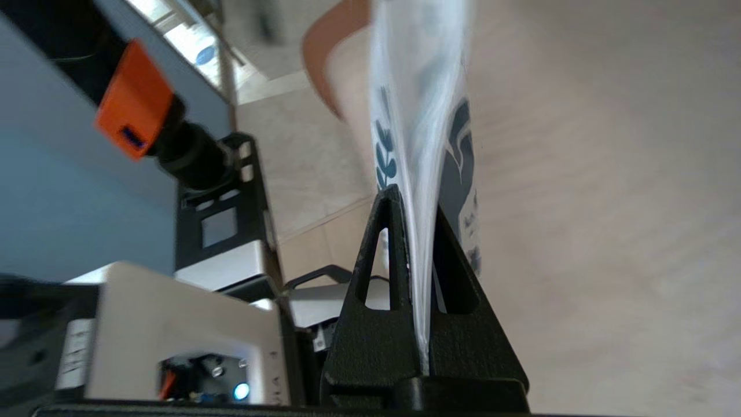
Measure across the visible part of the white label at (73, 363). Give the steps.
Physical size ≈ 4.1 cm
Edges: (69, 388), (81, 319)
Size in the image = √((81 - 69)² + (388 - 319)²) = 70 px
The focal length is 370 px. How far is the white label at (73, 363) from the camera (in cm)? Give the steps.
Depth = focal length × physical size / size in the image = 370 × 4.1 / 70 = 21.7 cm
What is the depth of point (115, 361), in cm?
24.2
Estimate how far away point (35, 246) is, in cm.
95.1
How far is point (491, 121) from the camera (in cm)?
28.8
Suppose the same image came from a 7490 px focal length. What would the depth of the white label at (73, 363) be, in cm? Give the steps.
Depth = focal length × physical size / size in the image = 7490 × 4.1 / 70 = 438.7 cm
